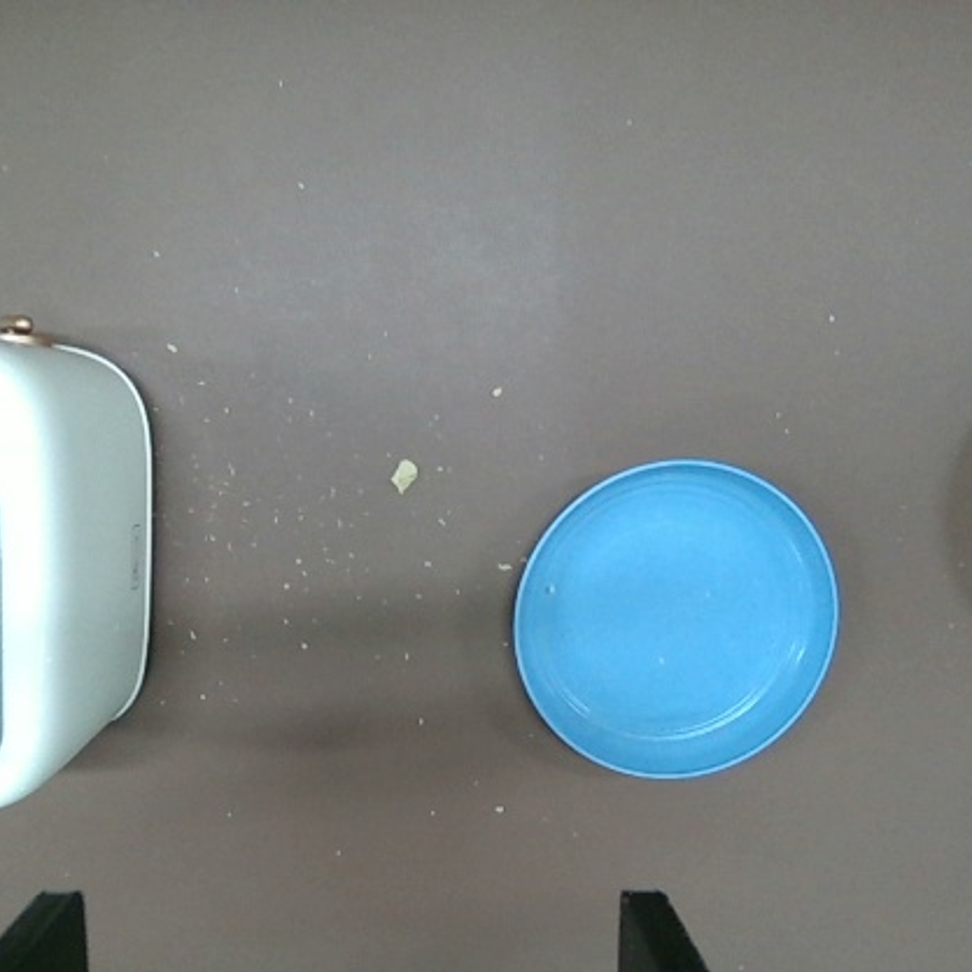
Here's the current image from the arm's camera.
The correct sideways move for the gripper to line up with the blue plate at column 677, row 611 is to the right.
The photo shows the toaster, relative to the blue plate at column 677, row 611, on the left.
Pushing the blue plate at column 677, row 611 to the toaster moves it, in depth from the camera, closer
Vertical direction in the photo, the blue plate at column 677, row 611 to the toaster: up.
